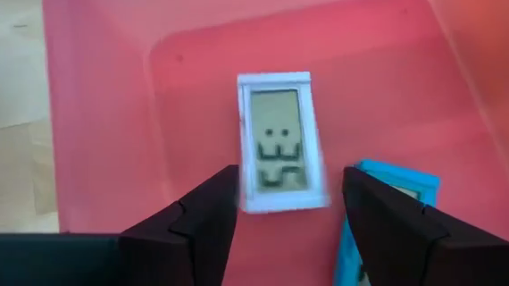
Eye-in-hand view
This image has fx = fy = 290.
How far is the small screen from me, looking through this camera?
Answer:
I'd estimate 126 millimeters.
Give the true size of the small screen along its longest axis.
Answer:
I make the small screen about 44 millimeters.
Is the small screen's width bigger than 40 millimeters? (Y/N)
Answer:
N.
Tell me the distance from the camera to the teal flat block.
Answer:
Roughly 123 millimeters.
